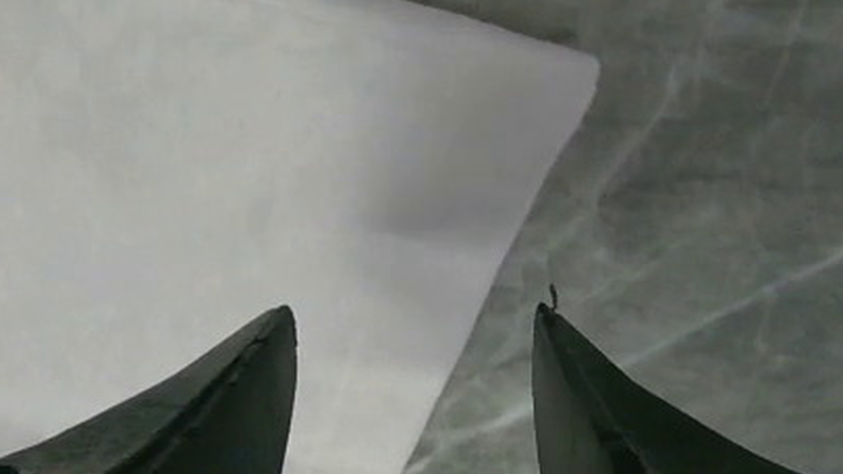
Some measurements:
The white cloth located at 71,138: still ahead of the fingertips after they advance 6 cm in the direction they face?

no

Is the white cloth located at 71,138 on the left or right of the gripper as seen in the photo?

left

